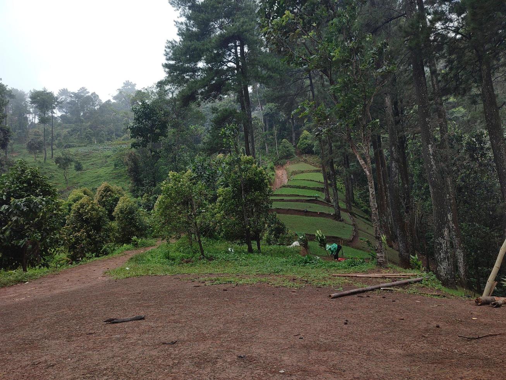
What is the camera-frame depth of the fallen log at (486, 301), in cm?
464.5
